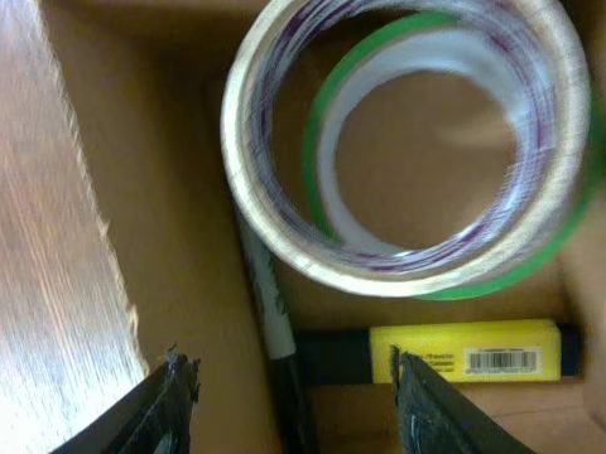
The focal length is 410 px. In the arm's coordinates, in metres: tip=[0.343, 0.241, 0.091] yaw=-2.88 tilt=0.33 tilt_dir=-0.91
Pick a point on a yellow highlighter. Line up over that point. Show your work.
Yellow highlighter: pixel (520, 351)
Going straight down, the gripper lands at: (324, 275)
Error right in the image ~ 0.082 m
Error up in the image ~ -0.024 m
Image right, in the arm's axes = (cos(yaw), sin(yaw)) = (cos(-2.88), sin(-2.88)) = (-0.966, -0.259)
Image up, in the arm's axes = (-sin(yaw), cos(yaw)) = (0.259, -0.966)
Move = error right * image right + error up * image up = 0.082 * (-0.966, -0.259) + (-0.024) * (0.259, -0.966) = (-0.085, 0.002) m
Target = tip + move = (0.343, 0.241) + (-0.085, 0.002) = (0.258, 0.243) m
Distance to move = sqrt((-0.085)**2 + 0.002**2) = 0.085 m
Lined up before the move (within 0.02 m)? 0.085 >= 0.02, so no
